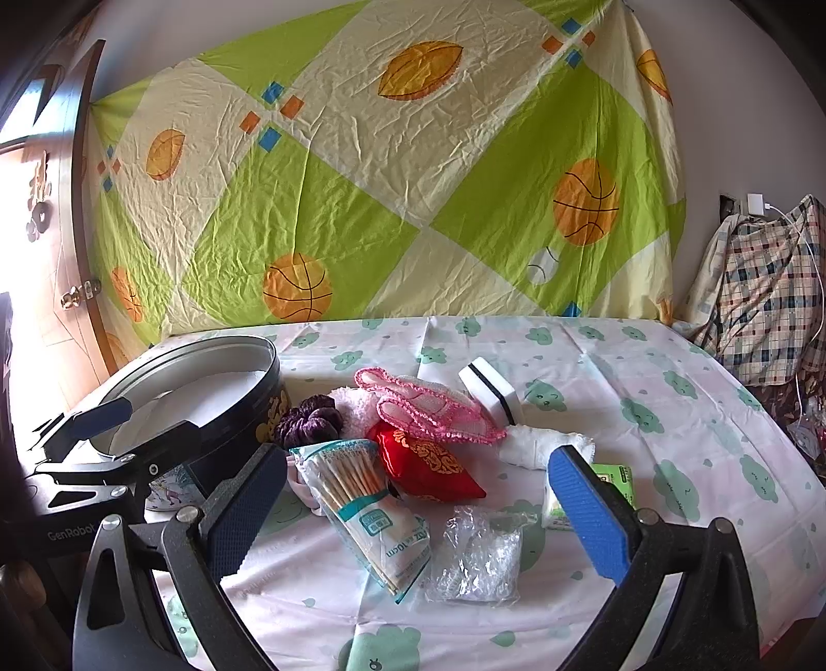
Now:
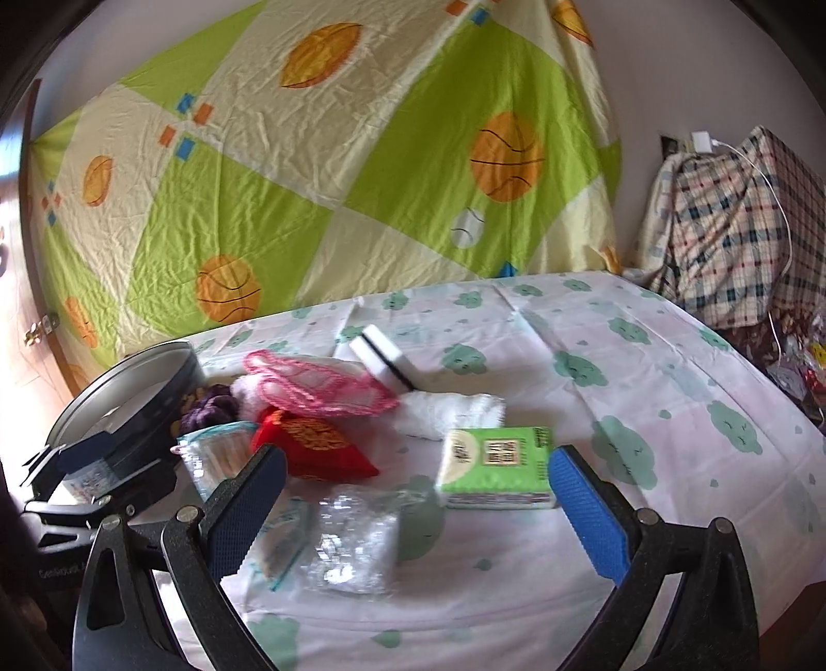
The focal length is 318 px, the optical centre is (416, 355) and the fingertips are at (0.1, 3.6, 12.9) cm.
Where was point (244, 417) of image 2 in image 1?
[353, 433]
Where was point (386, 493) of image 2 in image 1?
[500, 514]
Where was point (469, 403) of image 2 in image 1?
[566, 440]
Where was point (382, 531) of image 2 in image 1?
[509, 548]
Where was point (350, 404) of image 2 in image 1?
[467, 432]
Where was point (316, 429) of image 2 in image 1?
[437, 453]
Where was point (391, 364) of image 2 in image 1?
[503, 398]
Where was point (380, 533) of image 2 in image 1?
[506, 549]
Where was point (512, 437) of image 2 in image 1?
[604, 472]
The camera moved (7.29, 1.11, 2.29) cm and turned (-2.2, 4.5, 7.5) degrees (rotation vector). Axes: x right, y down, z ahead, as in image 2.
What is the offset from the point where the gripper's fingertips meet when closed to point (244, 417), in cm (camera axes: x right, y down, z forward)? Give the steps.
Same point in image 1: (353, 433)
Lens distortion: too large to triangulate
Depth ≈ 22.0 cm
Right of the camera ≈ -13.5 cm
Down from the camera ≈ 4.9 cm
From the fingertips = (right, down, depth) − fingertips = (-13.5, 4.9, 22.0) − (0.1, 3.6, 12.9) = (-13.6, 1.3, 9.1) cm
Would closing now pinch that exact spot? no
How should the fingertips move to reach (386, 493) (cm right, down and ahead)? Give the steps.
Same point in image 1: (500, 514)
Lens distortion: too large to triangulate
Depth ≈ 16.6 cm
Right of the camera ≈ -1.7 cm
Down from the camera ≈ 7.8 cm
From the fingertips = (right, down, depth) − fingertips = (-1.7, 7.8, 16.6) − (0.1, 3.6, 12.9) = (-1.8, 4.2, 3.7) cm
Would closing now pinch that exact spot? no
